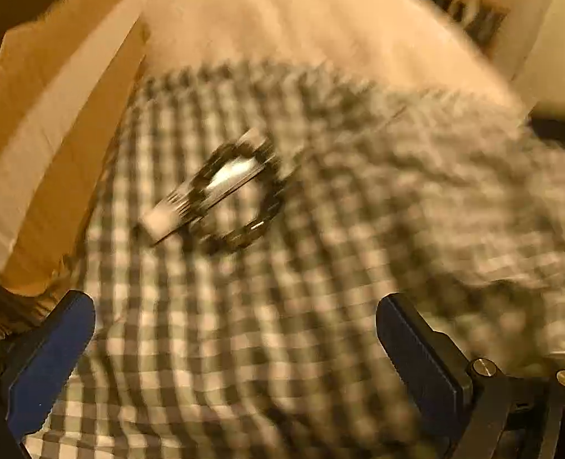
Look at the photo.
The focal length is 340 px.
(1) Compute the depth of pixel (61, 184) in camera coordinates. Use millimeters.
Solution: Roughly 138 millimeters.
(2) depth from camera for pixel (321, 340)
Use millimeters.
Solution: Roughly 183 millimeters.
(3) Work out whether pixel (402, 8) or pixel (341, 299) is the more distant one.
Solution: Pixel (402, 8).
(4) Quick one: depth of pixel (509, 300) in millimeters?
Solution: Roughly 159 millimeters.
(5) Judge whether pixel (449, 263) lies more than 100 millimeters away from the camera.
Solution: Yes.
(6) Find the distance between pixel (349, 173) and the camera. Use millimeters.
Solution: Roughly 225 millimeters.
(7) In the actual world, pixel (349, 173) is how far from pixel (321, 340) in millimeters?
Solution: Roughly 110 millimeters.
